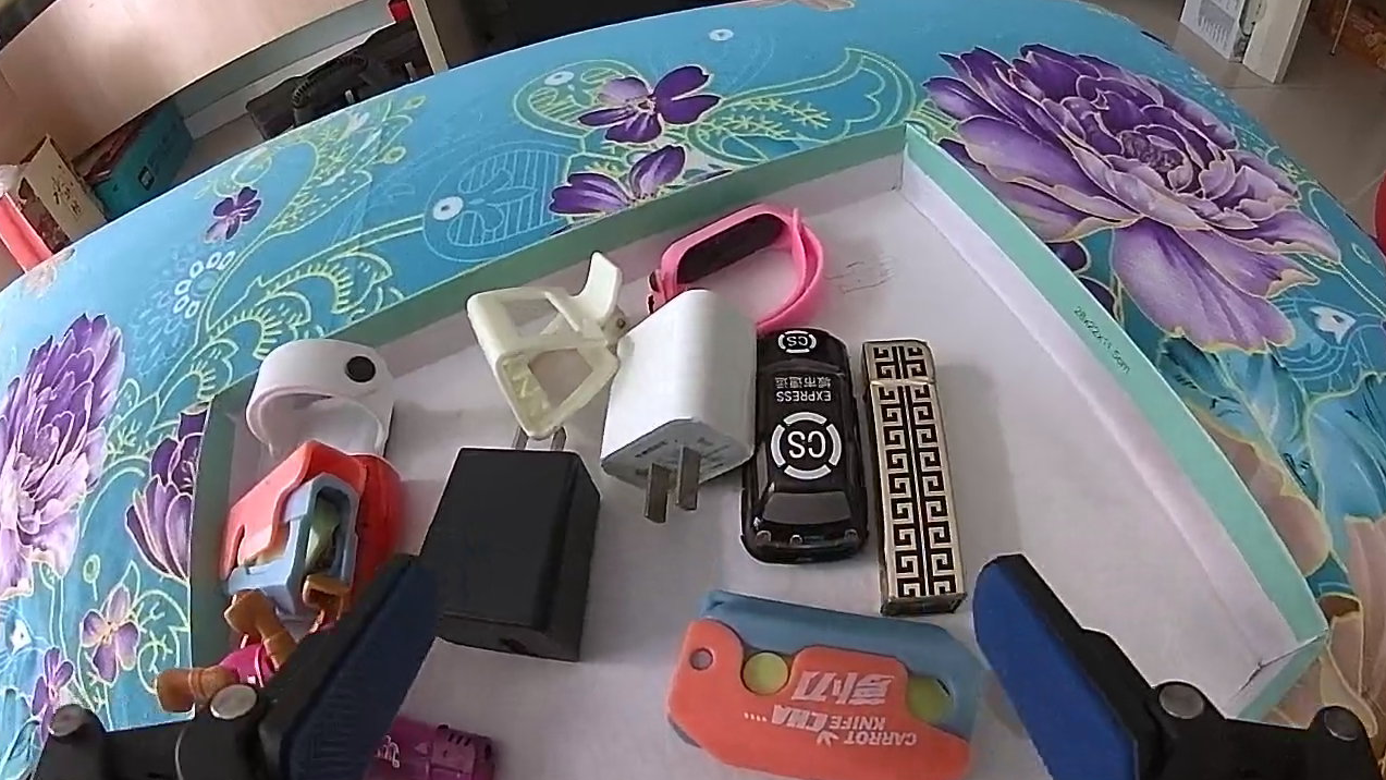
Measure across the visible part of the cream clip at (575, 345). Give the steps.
Real span ≈ 4.0 cm
Endpoints: (493, 373), (623, 329)
Apparent span = sqrt((623 - 493)^2 + (373 - 329)^2) = 137 px
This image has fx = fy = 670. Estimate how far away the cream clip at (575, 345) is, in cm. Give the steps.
Distance from the camera = focal length * real span / apparent span = 670 * 4.0 / 137 = 19.6 cm
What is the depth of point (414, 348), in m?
0.230
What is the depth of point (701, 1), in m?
1.271
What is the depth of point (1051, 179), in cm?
25.3
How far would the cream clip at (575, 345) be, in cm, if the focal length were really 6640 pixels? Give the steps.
Distance from the camera = focal length * real span / apparent span = 6640 * 4.0 / 137 = 193.9 cm
